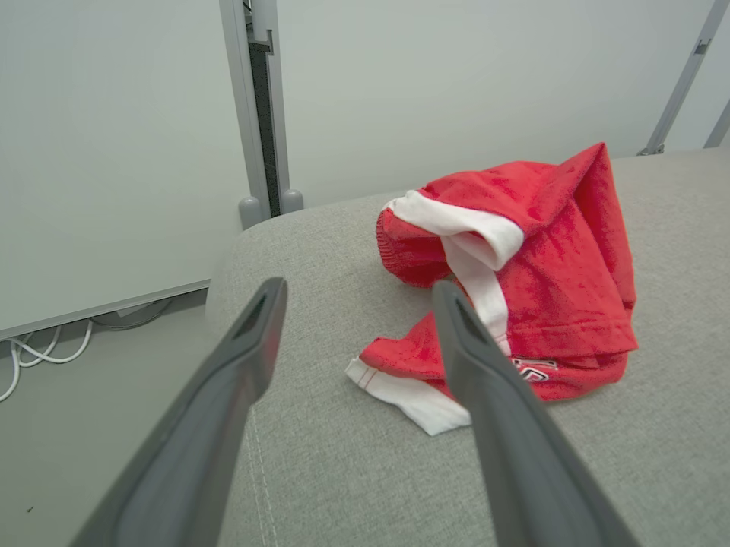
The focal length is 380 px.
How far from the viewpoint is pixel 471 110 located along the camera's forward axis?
2.464ft

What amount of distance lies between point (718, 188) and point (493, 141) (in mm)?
432

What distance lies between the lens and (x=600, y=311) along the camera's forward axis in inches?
8.39

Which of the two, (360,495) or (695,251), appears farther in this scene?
(695,251)

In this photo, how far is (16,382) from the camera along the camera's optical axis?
2.044 feet

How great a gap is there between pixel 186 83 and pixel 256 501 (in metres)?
0.55

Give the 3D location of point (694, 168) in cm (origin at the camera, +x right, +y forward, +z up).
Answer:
(50.2, 54.9, 16.1)

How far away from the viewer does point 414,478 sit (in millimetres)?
197

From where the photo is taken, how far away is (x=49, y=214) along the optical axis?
1.788 ft

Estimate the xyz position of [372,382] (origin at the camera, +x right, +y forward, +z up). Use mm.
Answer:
(5, 229, -67)

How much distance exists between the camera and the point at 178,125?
1.806 ft

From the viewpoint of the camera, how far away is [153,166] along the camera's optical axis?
570 mm

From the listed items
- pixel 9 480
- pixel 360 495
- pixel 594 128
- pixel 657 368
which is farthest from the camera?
pixel 594 128

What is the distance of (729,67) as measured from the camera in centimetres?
84.9

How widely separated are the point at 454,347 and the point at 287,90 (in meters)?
0.61

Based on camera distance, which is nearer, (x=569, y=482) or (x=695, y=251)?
(x=569, y=482)

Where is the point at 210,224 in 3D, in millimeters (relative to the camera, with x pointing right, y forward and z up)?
(-282, 670, 90)

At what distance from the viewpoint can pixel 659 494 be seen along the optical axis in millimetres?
190

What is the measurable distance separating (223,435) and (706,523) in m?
0.25

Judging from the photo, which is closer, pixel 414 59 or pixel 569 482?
pixel 569 482

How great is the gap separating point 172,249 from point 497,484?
0.71 m

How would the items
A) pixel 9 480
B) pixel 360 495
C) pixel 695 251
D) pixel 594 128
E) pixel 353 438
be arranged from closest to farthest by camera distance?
pixel 360 495, pixel 353 438, pixel 695 251, pixel 9 480, pixel 594 128

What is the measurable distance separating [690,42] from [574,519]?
4.253ft
